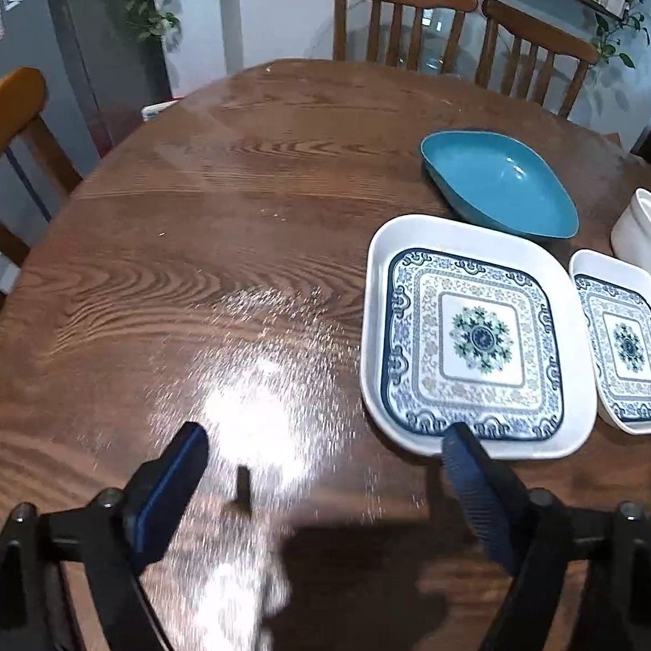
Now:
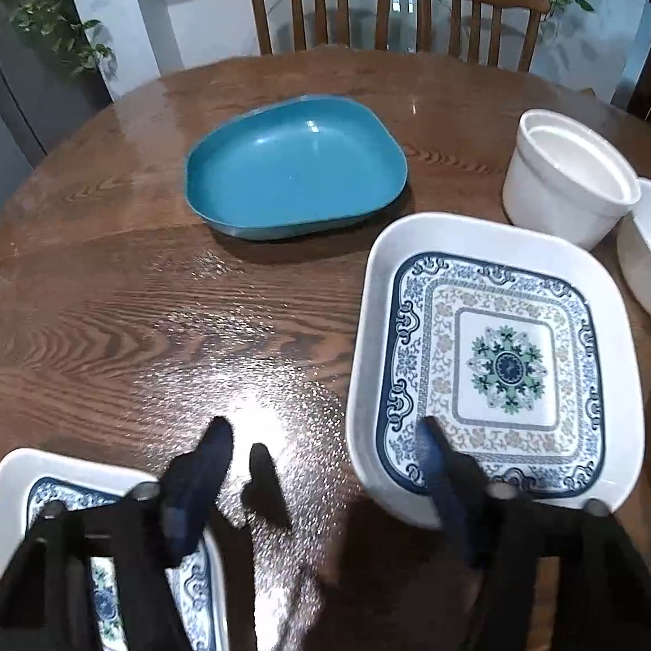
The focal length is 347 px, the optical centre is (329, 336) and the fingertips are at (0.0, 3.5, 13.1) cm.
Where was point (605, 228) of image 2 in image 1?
out of view
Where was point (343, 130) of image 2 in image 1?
[520, 167]
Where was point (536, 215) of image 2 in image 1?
[635, 254]
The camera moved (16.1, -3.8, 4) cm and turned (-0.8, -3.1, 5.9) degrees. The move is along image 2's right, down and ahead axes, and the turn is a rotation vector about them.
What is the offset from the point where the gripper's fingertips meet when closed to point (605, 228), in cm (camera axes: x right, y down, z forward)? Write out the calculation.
In image 1: out of view, so can't triangulate
Depth by eye ≈ 13.9 cm
Right of the camera ≈ 15.1 cm
Down from the camera ≈ -5.9 cm
Offset = (right, down, depth) − fingertips = (15.1, -5.9, 13.9) − (0.0, 3.5, 13.1) = (15.1, -9.4, 0.8) cm
Between the fingers? no
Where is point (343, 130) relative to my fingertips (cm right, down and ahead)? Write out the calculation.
In image 1: (520, 167)
Lens distortion: too large to triangulate
Depth by eye ≈ 20.2 cm
Right of the camera ≈ 0.9 cm
Down from the camera ≈ -13.7 cm
Offset = (right, down, depth) − fingertips = (0.9, -13.7, 20.2) − (0.0, 3.5, 13.1) = (0.9, -17.2, 7.1) cm
Between the fingers? no
